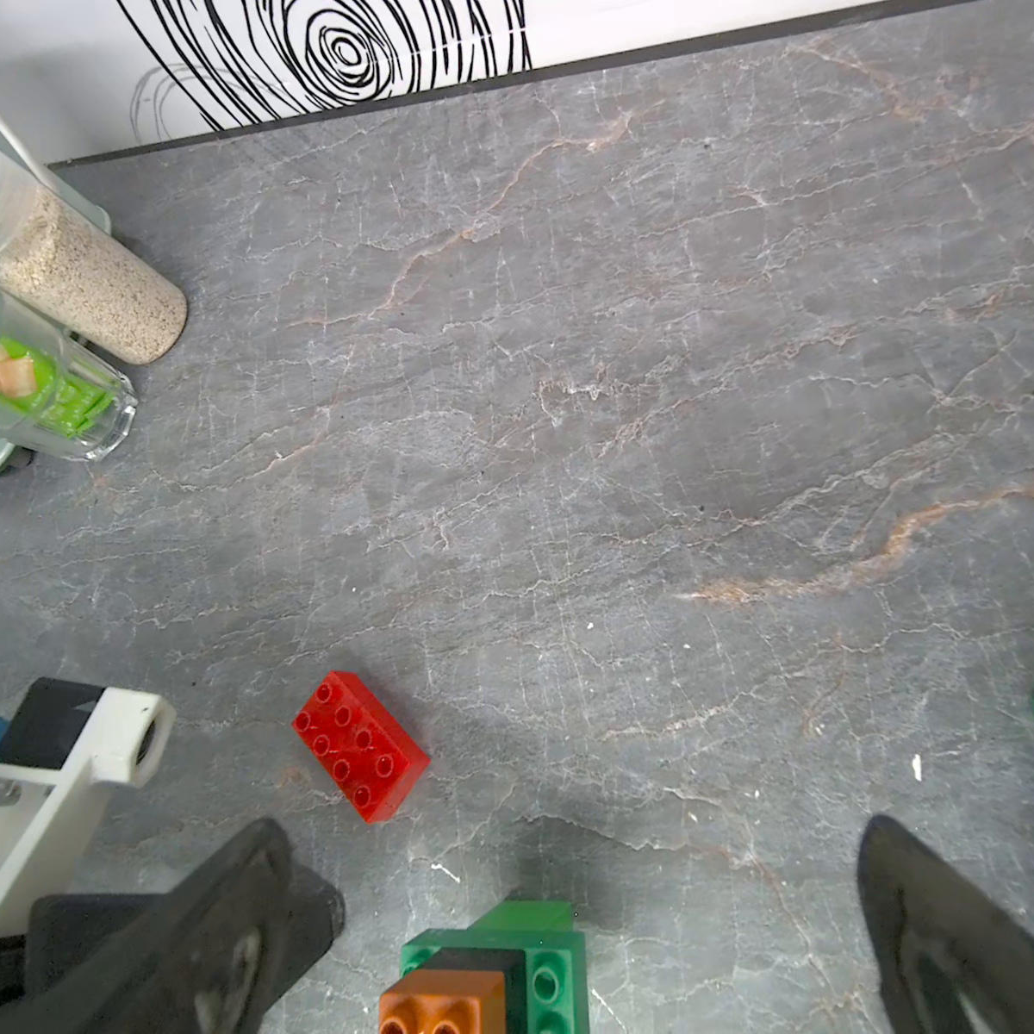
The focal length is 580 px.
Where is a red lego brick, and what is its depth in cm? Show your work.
Pixel: (364, 748)
Edges: (313, 694), (404, 798)
Apparent span = sqrt((404 - 313)^2 + (798 - 694)^2) = 138 px
Physical span: about 6.5 cm
Distance = focal length * physical span / apparent span = 580 * 6.5 / 138 = 27.3 cm
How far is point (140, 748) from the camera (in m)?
0.24
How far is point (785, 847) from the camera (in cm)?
23.4
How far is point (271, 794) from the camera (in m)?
0.30
